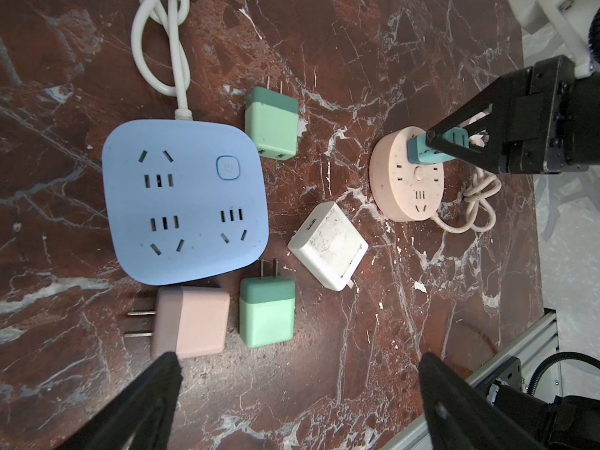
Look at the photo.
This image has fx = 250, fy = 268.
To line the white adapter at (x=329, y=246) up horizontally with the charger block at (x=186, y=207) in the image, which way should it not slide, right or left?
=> right
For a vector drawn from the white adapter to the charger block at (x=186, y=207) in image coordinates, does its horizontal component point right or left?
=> left
